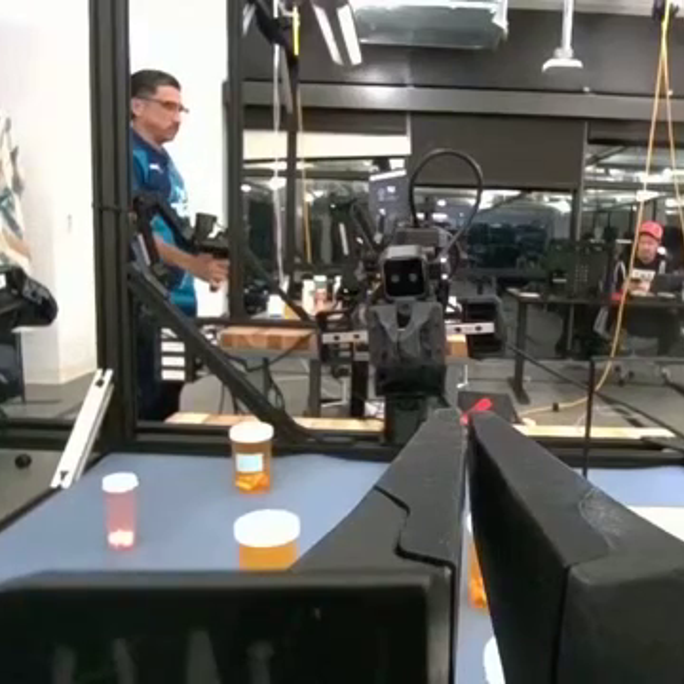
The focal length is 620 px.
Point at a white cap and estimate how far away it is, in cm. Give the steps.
Position in the image: (263, 529)
Edges: (234, 528), (299, 528)
Apparent size = 299 - 234 = 65 px
True size ~ 4.6 cm
Depth = focal length * true size / apparent size = 620 * 4.6 / 65 = 43.9 cm
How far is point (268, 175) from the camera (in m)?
3.687
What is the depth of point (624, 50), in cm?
430.3
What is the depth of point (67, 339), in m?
3.763
